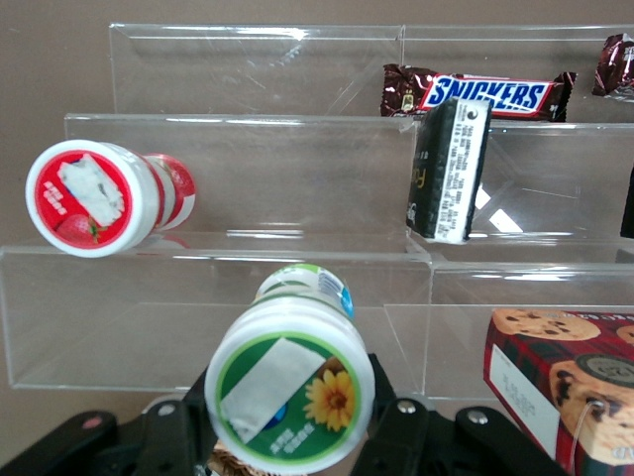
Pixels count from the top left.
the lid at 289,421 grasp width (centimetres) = 5.3
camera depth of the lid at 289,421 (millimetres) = 118
